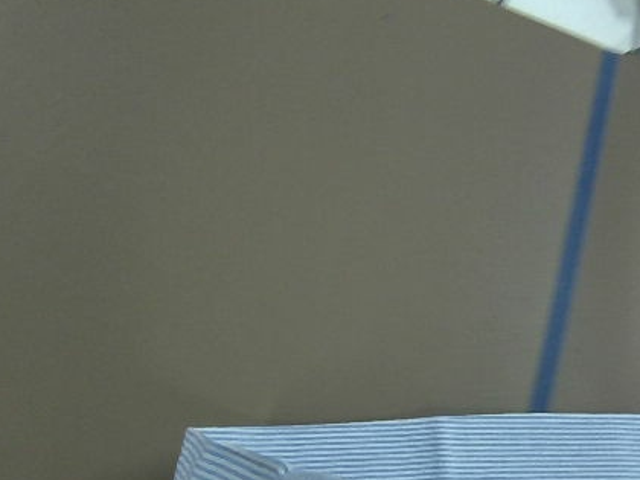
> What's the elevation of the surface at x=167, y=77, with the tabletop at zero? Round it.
Its height is 0 inches.
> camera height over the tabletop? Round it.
The camera is at 12 inches.
